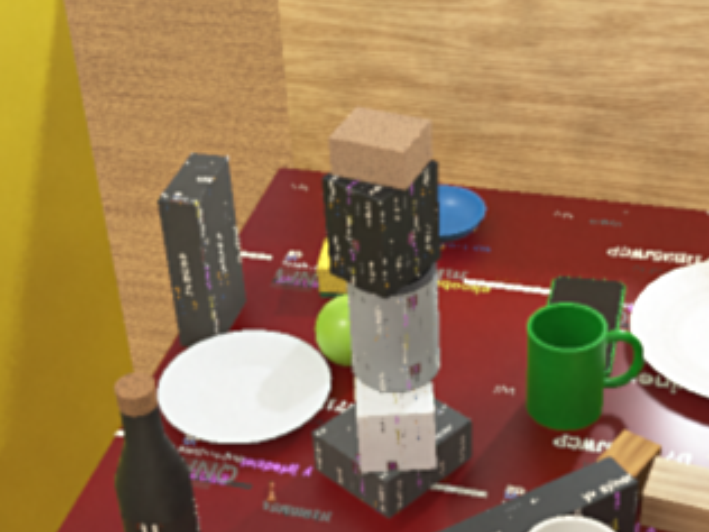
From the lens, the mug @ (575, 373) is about 4.4 ft away.
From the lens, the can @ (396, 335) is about 4.0 ft away.
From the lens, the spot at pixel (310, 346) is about 4.8 ft away.
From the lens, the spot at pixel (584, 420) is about 4.5 ft away.
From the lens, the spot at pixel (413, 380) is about 4.1 ft away.
